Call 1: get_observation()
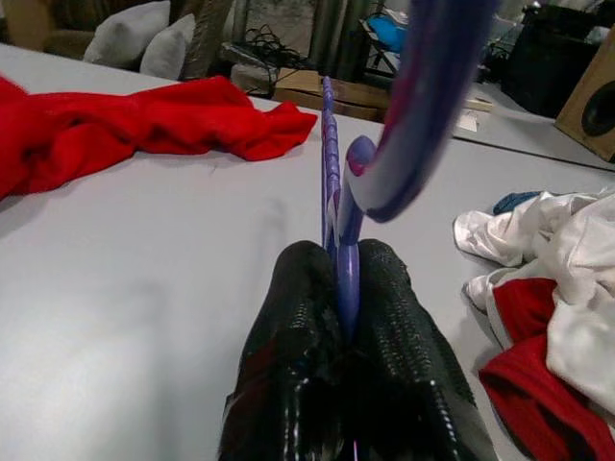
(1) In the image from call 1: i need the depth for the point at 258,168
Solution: 17.5 in
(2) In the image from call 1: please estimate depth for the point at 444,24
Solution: 1.7 in
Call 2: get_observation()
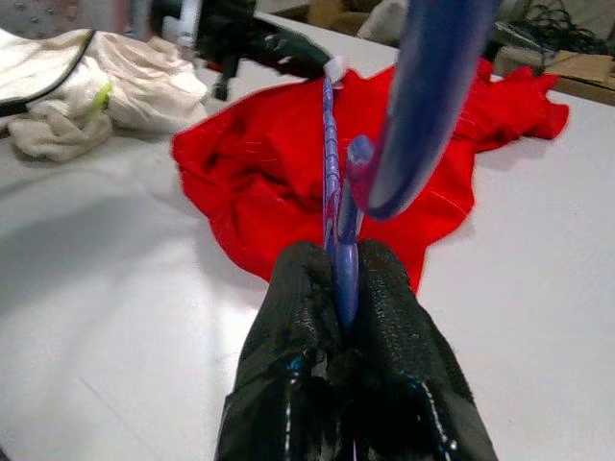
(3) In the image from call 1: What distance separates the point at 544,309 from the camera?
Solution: 11.0 in
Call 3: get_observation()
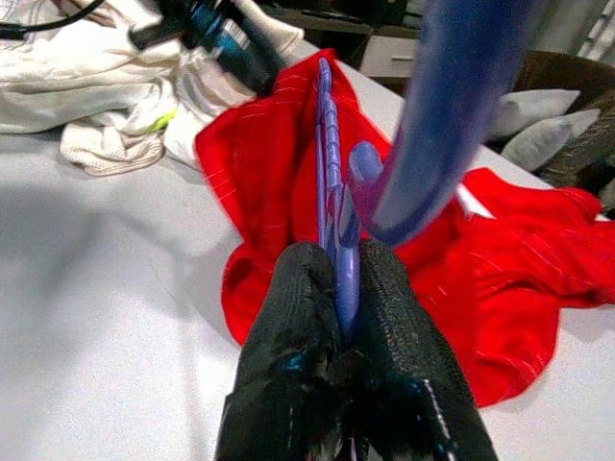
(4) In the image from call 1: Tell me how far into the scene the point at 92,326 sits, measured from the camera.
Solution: 9.4 in
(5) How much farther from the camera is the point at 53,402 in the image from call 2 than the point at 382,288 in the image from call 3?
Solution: 5.2 in
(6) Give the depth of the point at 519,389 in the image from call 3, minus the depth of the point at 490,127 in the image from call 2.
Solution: -6.1 in
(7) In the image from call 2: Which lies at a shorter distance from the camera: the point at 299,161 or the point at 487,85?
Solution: The point at 299,161
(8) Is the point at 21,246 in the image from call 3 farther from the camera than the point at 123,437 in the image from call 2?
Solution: Yes
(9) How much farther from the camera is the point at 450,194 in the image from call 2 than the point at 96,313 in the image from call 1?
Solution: 3.1 in
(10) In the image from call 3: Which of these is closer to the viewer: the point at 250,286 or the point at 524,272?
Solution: The point at 250,286
